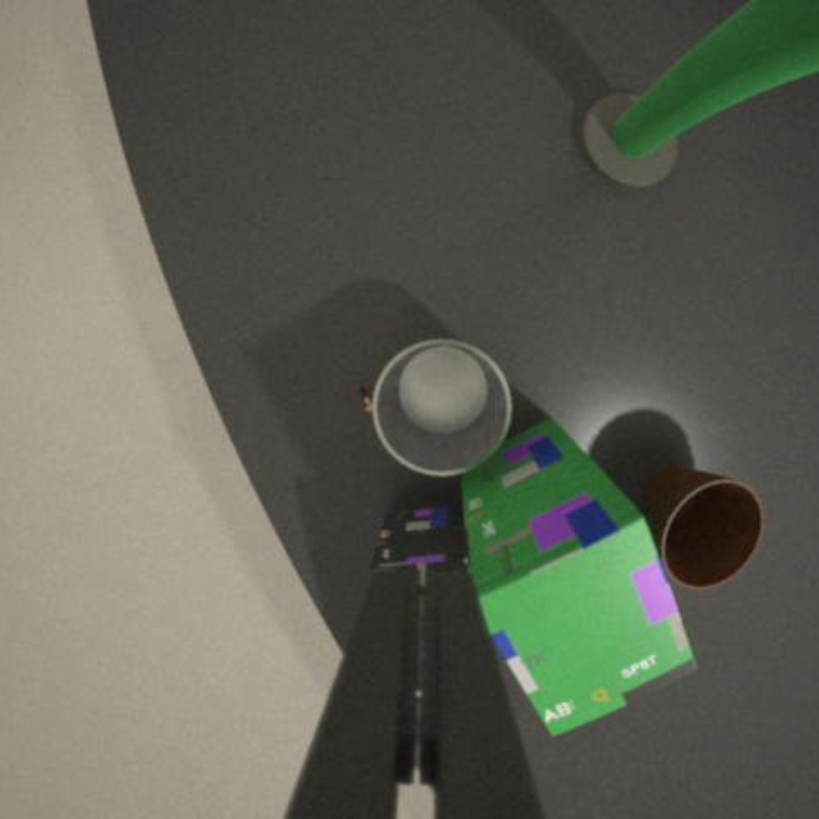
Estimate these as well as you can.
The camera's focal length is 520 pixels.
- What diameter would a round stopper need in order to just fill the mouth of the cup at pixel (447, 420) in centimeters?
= 9.2
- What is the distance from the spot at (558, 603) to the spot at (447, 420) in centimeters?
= 24.2
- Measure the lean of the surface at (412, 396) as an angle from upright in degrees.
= 90
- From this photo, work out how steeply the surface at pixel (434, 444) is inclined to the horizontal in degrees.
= 84
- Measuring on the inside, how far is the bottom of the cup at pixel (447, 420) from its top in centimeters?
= 8.8
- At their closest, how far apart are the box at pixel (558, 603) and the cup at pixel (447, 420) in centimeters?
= 1.8
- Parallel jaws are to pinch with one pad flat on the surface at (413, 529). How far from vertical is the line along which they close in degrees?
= 90
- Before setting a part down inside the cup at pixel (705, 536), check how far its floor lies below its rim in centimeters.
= 9.7
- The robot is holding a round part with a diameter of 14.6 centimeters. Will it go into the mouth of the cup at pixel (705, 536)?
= No
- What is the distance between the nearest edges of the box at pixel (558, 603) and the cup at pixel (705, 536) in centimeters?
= 2.8
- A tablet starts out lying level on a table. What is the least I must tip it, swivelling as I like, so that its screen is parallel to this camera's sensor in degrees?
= 11
